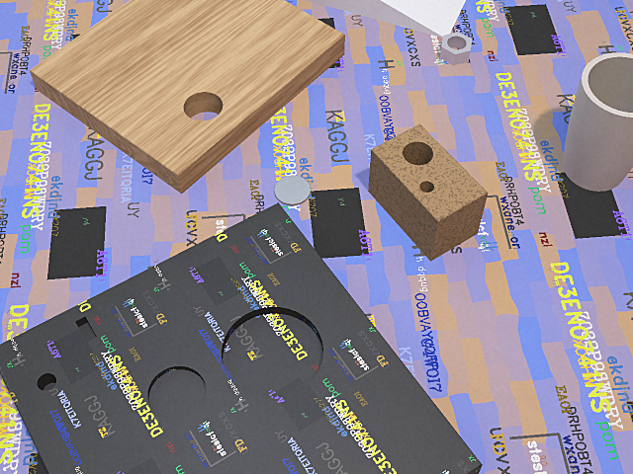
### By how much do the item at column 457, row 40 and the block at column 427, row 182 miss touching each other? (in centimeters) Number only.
9.2

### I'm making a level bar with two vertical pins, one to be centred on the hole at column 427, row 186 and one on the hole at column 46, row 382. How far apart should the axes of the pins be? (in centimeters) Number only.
22.2

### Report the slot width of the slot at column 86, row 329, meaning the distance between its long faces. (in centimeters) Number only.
0.6

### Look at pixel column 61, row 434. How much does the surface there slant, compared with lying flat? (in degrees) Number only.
0

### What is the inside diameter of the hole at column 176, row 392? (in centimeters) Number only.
2.9

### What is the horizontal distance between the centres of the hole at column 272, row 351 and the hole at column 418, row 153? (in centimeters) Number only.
13.7

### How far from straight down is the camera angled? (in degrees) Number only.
35

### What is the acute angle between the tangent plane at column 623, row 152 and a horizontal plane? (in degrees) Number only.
86

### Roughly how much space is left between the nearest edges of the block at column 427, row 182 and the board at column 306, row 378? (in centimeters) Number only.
5.5

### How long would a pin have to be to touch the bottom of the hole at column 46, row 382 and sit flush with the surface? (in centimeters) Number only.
1.1

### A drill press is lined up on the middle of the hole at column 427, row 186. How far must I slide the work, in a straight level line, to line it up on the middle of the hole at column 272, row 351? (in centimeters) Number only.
12.0

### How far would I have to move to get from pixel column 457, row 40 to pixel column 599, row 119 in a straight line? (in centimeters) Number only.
14.7

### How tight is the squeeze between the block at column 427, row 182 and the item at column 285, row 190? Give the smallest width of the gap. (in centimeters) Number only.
3.4

